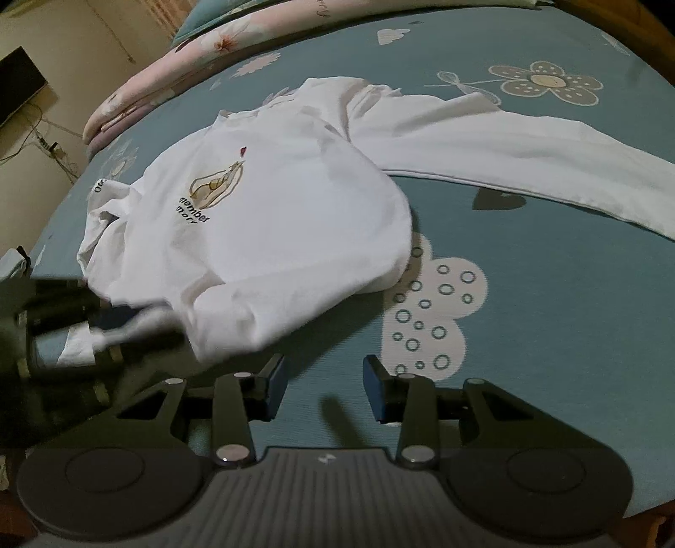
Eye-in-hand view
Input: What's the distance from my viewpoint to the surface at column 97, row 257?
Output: About 15.3 in from the camera.
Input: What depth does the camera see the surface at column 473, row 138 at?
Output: Its depth is about 8.8 in.
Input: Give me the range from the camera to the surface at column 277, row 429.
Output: Somewhere near 7.1 in.
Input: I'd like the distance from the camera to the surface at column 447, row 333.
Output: 6.8 in or so.
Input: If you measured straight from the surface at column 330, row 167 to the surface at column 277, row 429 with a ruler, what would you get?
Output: roughly 9.1 in
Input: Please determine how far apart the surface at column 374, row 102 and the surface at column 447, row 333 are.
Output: roughly 11.3 in
